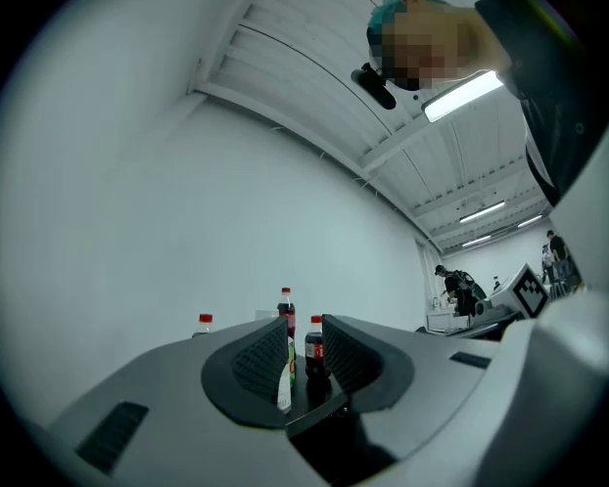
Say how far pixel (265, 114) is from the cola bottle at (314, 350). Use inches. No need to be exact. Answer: 65
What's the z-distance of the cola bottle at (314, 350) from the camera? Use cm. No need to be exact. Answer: 29
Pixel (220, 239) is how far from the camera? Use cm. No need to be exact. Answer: 71
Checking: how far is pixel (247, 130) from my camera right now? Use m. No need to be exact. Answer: 1.05
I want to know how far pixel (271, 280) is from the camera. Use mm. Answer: 810
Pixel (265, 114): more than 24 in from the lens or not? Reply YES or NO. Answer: YES
